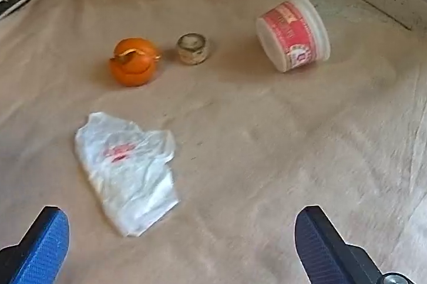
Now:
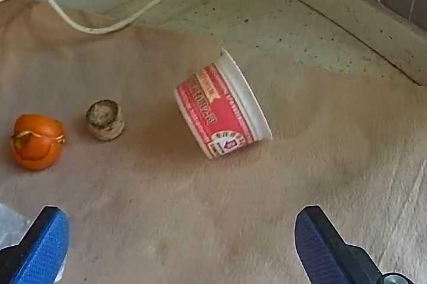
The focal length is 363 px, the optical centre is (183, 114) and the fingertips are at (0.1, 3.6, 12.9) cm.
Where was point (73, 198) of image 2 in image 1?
[172, 102]
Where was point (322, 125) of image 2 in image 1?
[359, 57]
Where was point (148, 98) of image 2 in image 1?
[224, 37]
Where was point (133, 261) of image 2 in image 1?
[232, 144]
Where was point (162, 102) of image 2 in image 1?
[237, 38]
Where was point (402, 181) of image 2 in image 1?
[422, 89]
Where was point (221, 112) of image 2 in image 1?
[297, 30]
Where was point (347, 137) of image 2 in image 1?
[378, 64]
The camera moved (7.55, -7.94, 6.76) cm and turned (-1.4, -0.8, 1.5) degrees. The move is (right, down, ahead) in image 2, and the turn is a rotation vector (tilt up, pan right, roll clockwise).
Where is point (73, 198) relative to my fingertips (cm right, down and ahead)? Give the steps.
Same point in image 1: (172, 102)
Lens distortion: small
With the camera's turn undone = (172, 102) rotated by (1.4, 0.8, -1.5) degrees = (177, 93)
Disparity in y = 93 - 198 = -105 px
Pixels from centre = 93 - 114 = -21 px
Depth = (focal length * move down - pixels from centre * move ahead) / disparity = (363 * (-7.94) - (-21) * 6.76) / (-105) = (-2882.22 - (-141.96)) / (-105) = -2740.26 / (-105) = 26.1 cm
Right of the camera: about -8.3 cm
Down from the camera: about 6.3 cm
Offset = (right, down, depth) - fingertips = (-8.3, 6.3, 26.1) - (0.1, 3.6, 12.9) = (-8.4, 2.7, 13.2) cm
Between the fingers? no
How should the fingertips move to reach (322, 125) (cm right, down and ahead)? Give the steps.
Same point in image 1: (359, 57)
Lens distortion: too large to triangulate
Estimated depth: about 25.8 cm
Right of the camera: about 10.4 cm
Down from the camera: about 0.8 cm
Offset = (right, down, depth) - fingertips = (10.4, 0.8, 25.8) - (0.1, 3.6, 12.9) = (10.3, -2.8, 12.9) cm
Between the fingers? no
